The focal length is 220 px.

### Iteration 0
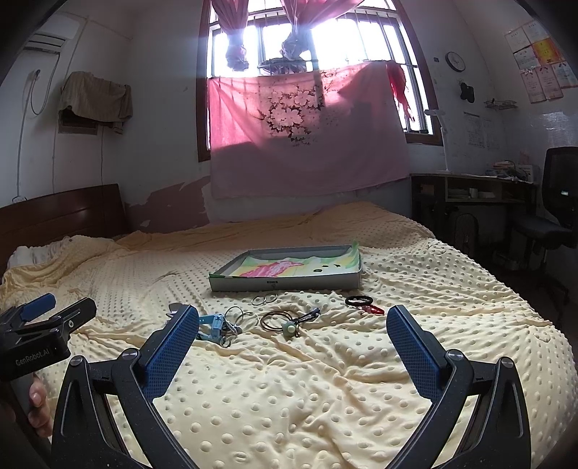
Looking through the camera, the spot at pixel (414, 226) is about 77.3 cm away.
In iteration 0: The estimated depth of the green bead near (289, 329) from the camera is 32.5 cm.
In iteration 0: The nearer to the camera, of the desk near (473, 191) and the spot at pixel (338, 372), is the spot at pixel (338, 372).

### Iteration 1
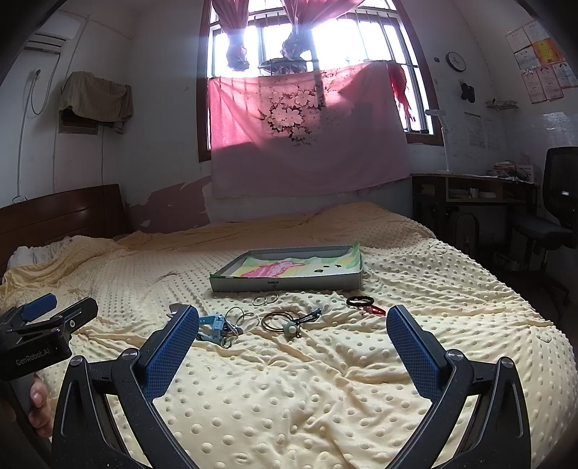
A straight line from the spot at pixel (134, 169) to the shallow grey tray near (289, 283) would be 184.2 cm long.
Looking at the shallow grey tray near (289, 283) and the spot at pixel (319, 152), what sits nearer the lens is the shallow grey tray near (289, 283).

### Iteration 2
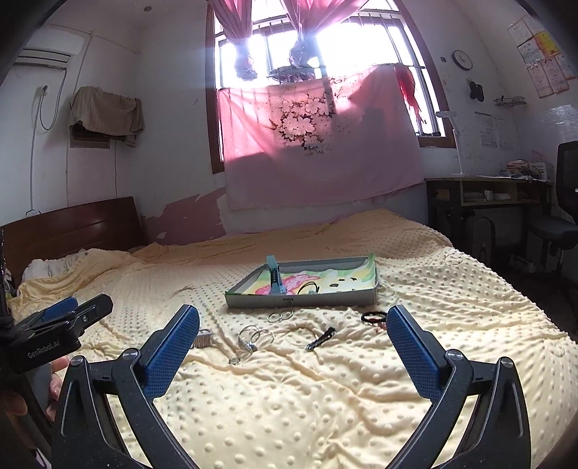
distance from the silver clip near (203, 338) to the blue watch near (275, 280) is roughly 22.5 cm

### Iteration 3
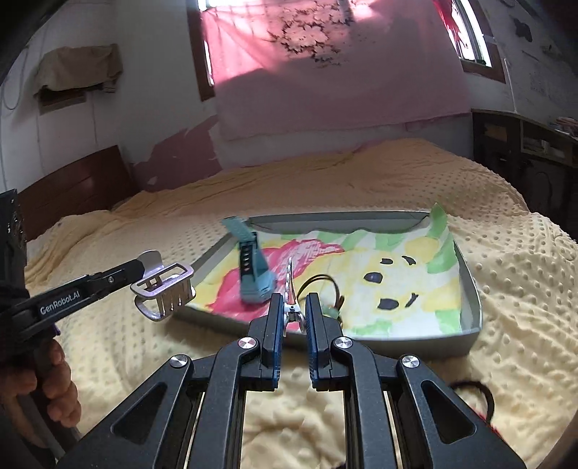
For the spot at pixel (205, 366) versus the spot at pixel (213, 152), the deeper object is the spot at pixel (213, 152).

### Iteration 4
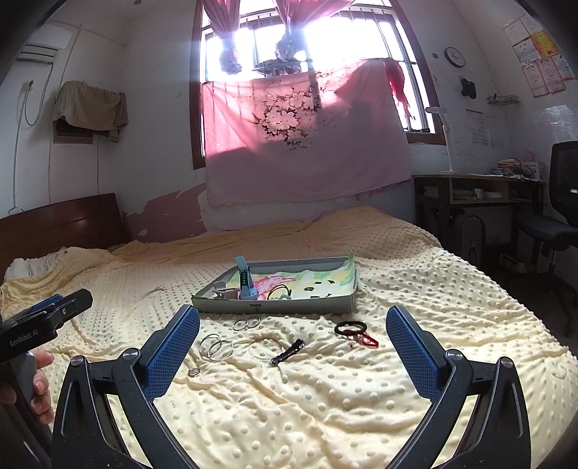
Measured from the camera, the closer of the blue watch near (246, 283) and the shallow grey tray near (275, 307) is the shallow grey tray.
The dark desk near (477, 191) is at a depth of 89.8 cm.
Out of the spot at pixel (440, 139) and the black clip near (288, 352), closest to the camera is the black clip near (288, 352).
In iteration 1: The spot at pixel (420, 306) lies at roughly 31.6 cm from the camera.
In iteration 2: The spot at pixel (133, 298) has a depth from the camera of 58.8 cm.
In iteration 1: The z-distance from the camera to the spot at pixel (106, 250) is 92.6 cm.
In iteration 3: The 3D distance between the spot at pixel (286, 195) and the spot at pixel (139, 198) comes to 104.9 cm.
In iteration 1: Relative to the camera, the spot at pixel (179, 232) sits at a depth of 146.3 cm.
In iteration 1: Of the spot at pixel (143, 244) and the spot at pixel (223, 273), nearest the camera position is the spot at pixel (223, 273).
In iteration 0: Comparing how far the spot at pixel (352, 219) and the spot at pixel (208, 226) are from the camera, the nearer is the spot at pixel (352, 219).
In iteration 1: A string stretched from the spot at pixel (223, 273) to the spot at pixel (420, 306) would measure 47.3 cm.
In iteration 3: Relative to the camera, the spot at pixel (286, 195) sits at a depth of 74.2 cm.
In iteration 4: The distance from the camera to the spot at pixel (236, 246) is 120.0 cm.
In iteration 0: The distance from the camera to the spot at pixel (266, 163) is 138.1 cm.
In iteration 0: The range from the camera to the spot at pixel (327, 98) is 123.6 cm.
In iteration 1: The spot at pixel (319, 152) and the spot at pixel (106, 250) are 141.7 cm apart.
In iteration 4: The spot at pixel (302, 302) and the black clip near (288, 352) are 10.5 cm apart.
